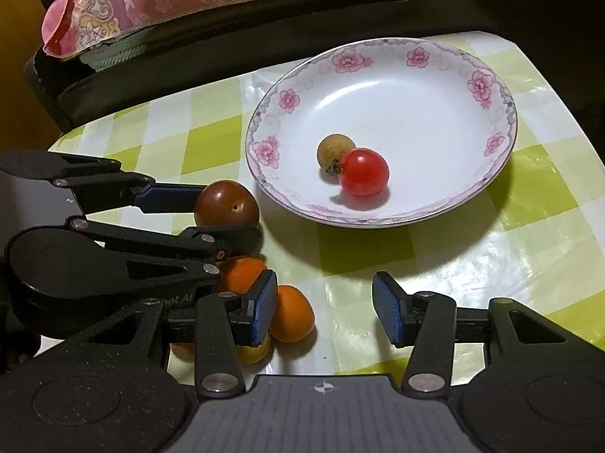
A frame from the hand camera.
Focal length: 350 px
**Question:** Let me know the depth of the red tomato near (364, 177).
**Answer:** Looks like 20.2 cm.

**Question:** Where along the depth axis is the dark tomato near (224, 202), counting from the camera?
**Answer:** 19.8 cm.

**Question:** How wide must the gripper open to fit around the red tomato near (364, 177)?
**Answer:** Around 2.8 cm across.

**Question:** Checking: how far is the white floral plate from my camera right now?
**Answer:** Somewhere near 25.8 cm.

